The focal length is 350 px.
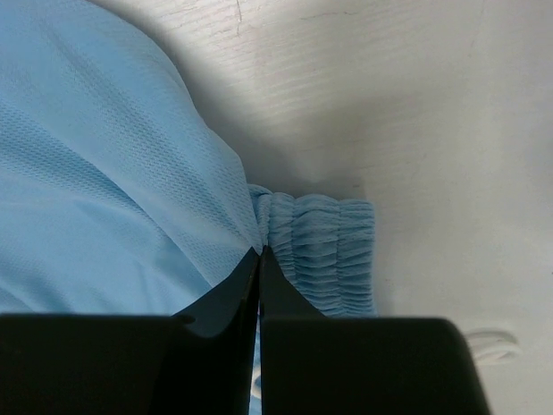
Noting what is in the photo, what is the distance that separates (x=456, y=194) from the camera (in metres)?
0.163

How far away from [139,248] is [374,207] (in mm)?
123

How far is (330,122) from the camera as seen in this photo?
0.150 metres

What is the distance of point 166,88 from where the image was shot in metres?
0.135

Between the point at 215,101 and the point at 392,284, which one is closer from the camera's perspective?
the point at 215,101

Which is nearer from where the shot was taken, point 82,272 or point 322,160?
point 322,160

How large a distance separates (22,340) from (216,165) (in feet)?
0.381

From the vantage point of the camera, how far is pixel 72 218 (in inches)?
7.26

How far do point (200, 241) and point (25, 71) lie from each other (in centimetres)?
9.9

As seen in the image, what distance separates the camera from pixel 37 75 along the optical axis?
141mm

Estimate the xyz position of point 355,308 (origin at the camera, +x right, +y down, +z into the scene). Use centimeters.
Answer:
(3.8, 4.9, 17.0)

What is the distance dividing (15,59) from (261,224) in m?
0.120

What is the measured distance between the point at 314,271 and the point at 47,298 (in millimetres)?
175

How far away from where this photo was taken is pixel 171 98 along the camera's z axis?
0.136 metres

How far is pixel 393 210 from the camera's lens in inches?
6.73

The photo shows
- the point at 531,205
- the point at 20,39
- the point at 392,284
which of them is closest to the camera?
the point at 20,39

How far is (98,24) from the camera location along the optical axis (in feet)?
0.424

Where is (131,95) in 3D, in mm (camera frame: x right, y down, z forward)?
(-57, -44, 138)

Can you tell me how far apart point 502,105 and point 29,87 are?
0.631 ft

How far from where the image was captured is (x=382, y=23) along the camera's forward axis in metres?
0.128

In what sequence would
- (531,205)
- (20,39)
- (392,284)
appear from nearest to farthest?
(20,39) < (531,205) < (392,284)

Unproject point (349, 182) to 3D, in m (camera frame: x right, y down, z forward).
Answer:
(0.034, -0.012, 0.165)

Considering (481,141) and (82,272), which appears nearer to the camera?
(481,141)
